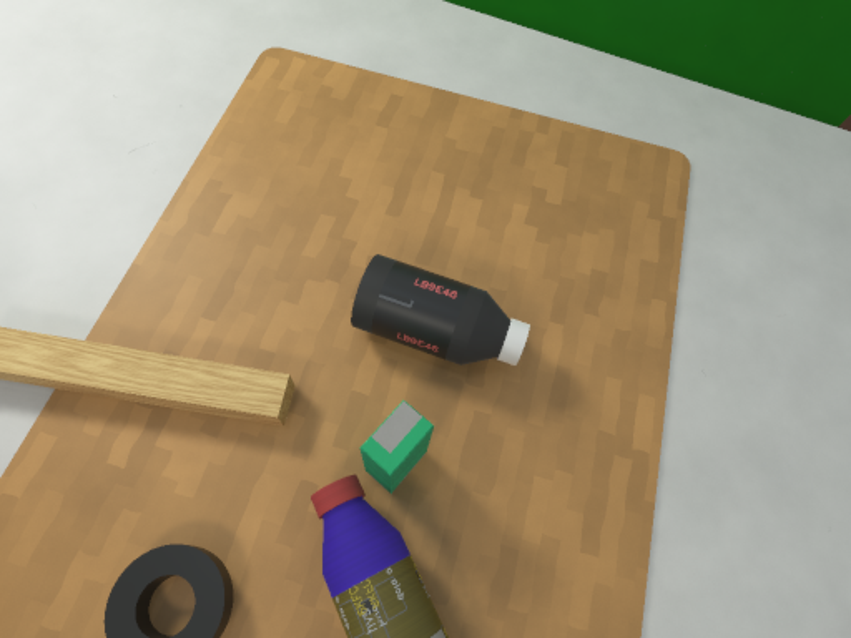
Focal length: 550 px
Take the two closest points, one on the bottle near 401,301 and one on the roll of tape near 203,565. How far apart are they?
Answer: 0.16 m
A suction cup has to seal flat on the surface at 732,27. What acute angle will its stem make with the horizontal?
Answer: 0 deg
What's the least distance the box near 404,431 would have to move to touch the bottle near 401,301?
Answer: 0.05 m
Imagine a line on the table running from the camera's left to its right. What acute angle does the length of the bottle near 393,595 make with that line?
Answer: 63 deg
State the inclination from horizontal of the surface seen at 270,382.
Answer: 0 deg
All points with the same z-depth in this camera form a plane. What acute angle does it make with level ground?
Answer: 25 deg
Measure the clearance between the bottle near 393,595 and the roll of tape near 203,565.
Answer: 0.06 m
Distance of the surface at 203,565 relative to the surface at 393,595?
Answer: 0.11 m
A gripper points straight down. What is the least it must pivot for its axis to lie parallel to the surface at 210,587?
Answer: 90 deg
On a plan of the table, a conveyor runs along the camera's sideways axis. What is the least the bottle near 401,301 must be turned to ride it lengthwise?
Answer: 20 deg
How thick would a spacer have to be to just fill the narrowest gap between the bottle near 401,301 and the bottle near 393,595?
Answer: 0.09 m
